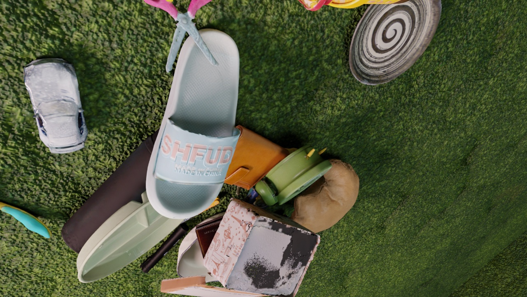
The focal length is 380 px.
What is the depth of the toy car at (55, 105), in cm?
44.9
